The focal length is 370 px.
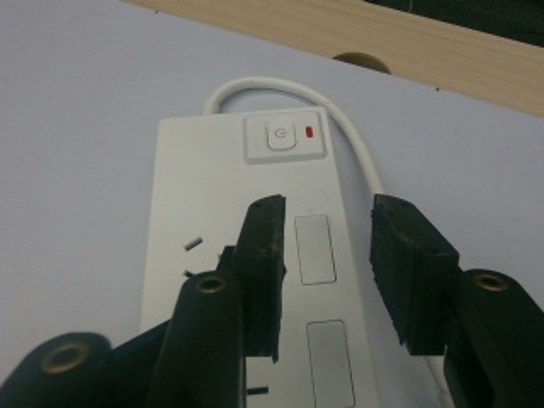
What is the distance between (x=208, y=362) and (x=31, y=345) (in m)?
0.151

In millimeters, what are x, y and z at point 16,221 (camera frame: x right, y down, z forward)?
(-129, 9, 194)

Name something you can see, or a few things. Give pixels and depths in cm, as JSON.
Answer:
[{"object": "power button", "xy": [281, 135], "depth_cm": 17.6}]

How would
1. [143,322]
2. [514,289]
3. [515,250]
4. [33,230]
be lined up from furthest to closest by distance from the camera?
[33,230], [515,250], [143,322], [514,289]

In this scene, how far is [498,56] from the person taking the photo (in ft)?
0.855

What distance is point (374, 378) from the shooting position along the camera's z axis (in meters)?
0.127

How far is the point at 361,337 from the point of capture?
0.134 metres

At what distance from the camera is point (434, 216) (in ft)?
0.593

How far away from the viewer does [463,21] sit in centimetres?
116.9

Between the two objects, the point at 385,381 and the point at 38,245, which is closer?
the point at 385,381

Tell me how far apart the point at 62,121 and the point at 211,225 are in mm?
130

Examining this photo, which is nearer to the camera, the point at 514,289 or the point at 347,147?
the point at 514,289

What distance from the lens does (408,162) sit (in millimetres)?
196

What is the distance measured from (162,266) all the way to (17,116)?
151mm

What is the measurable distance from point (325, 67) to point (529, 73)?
152mm

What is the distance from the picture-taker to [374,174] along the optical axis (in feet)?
0.578

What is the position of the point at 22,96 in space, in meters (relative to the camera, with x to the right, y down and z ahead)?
(-0.152, -0.066, 0.235)

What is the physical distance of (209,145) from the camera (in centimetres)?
17.9
